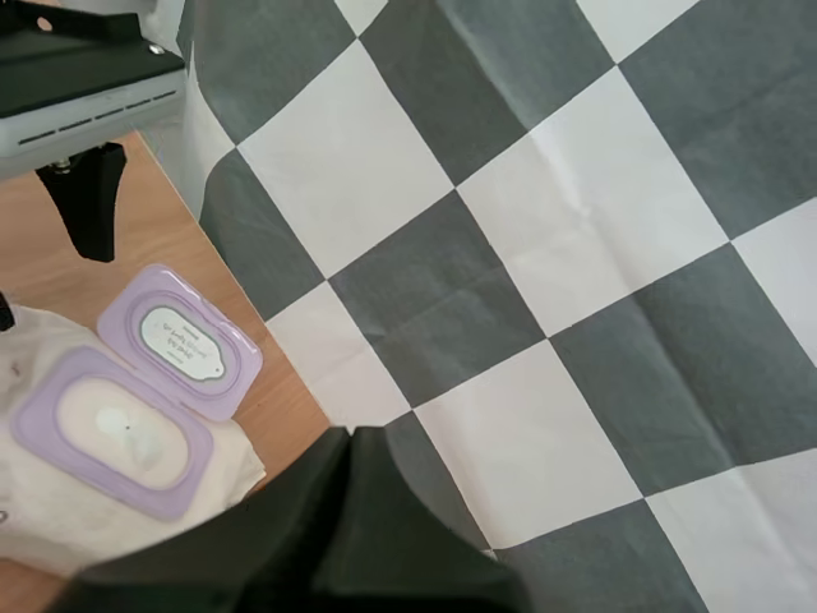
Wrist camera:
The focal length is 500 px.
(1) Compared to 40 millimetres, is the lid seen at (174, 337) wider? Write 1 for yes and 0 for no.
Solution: 1
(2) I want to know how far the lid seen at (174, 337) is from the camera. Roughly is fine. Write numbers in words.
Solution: three hundred thirty-eight millimetres
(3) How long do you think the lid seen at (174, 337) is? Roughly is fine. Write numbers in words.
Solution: one hundred nine millimetres
